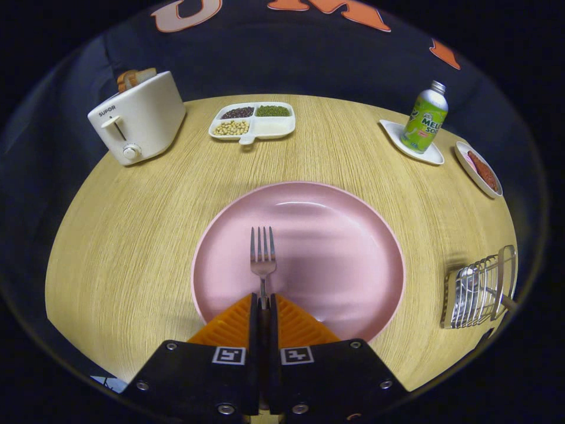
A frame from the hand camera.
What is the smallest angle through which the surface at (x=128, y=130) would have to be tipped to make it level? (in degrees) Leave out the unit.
89

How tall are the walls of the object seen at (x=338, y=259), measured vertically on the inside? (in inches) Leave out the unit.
1

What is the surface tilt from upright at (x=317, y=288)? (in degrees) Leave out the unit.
89

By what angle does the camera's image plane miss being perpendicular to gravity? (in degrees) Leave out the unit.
30

